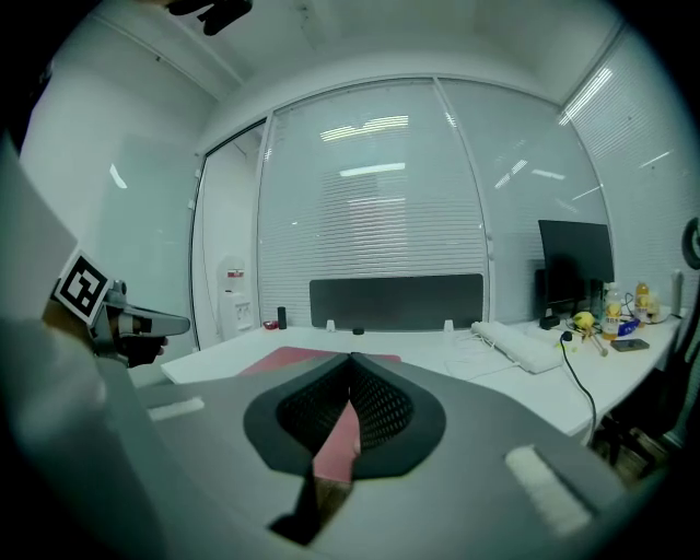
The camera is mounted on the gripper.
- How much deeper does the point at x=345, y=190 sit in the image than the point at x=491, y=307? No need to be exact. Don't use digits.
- Seven inches.
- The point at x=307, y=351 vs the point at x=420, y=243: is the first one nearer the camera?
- Yep.
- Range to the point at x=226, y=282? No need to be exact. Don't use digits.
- Sixty-eight inches.
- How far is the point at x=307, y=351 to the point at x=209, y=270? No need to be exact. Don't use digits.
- Seventy-three inches.
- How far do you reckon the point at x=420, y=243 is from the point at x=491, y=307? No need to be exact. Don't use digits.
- Seventeen inches.
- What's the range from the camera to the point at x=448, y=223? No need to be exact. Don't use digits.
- Twenty-six inches.
